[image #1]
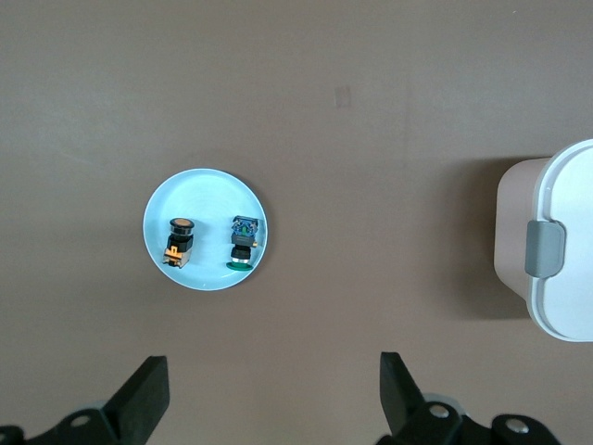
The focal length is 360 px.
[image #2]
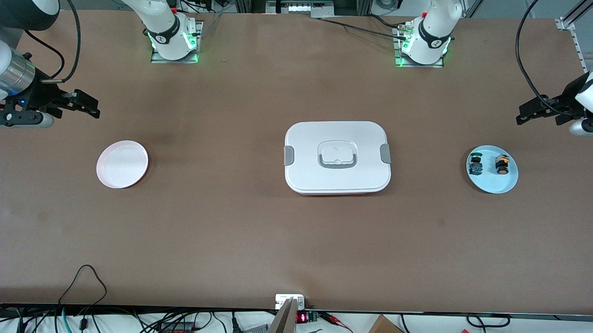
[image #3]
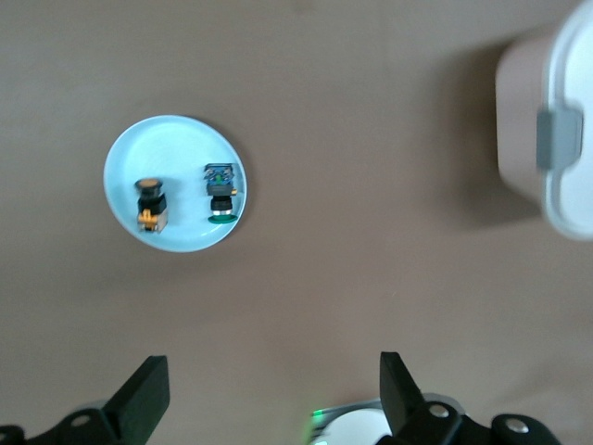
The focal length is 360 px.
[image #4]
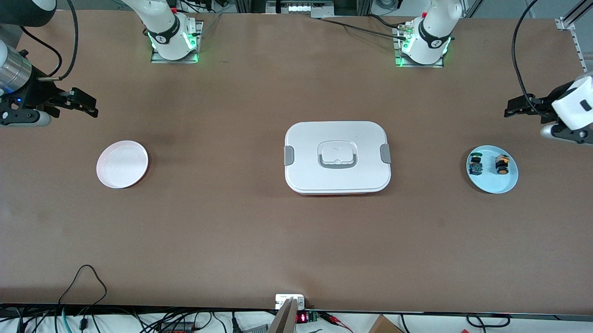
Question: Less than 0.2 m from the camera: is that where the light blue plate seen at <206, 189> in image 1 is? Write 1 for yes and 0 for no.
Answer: 0

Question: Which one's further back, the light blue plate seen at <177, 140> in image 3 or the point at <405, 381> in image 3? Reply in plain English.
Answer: My answer is the light blue plate seen at <177, 140> in image 3.

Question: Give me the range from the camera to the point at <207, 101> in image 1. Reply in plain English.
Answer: 0.516 m or so.

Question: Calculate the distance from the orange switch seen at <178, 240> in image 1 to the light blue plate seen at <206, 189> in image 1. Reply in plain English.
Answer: Just about 0.086 m.

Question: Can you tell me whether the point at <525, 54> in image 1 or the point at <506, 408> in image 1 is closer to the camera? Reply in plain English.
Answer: The point at <525, 54> in image 1 is nearer the lens.

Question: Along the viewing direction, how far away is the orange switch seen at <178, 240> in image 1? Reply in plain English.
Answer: Its depth is about 0.517 m.

